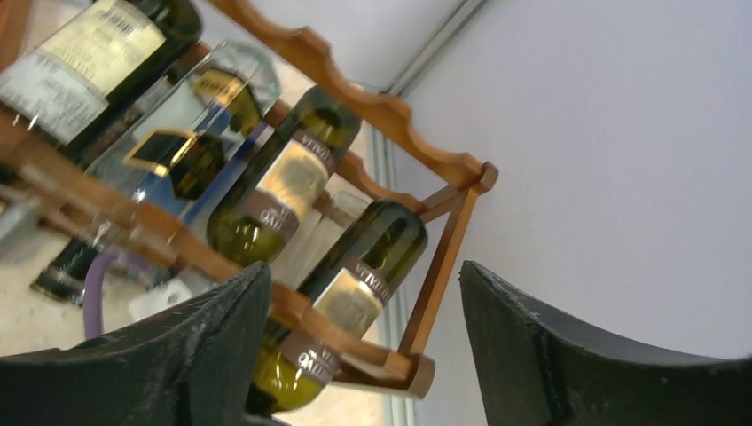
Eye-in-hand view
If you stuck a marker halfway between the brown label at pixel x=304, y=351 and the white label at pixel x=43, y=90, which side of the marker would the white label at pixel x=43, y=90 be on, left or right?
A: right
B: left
B

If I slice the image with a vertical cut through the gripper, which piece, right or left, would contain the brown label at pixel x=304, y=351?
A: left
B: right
A

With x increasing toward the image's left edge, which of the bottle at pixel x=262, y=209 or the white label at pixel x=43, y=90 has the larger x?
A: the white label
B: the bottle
A

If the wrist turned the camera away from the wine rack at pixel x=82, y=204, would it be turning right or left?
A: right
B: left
A

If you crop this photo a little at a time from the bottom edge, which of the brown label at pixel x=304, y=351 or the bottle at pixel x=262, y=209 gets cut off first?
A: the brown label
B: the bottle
A

